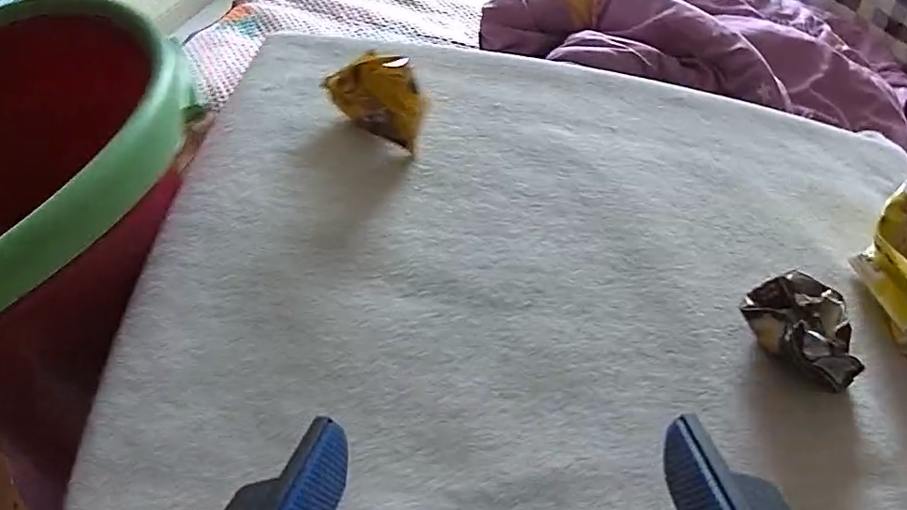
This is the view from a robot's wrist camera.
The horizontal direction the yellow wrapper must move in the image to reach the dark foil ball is right.
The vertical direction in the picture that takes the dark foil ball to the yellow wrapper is up.
